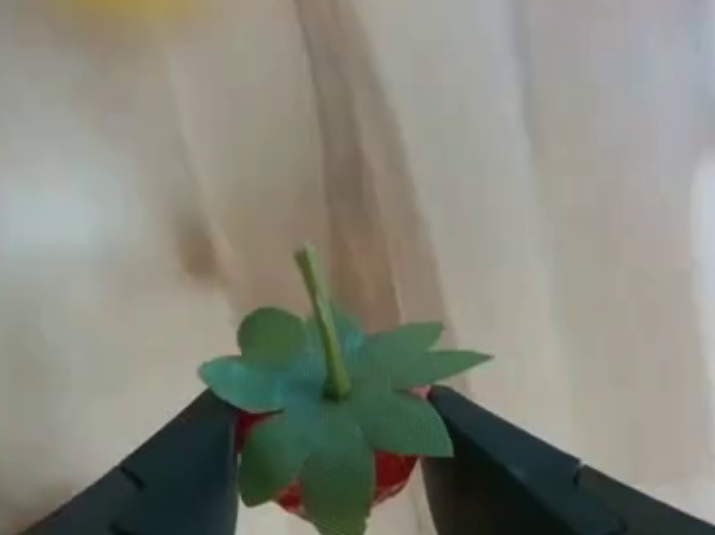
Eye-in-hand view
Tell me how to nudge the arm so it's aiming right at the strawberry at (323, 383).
0.2 inches to the left / 0.4 inches up
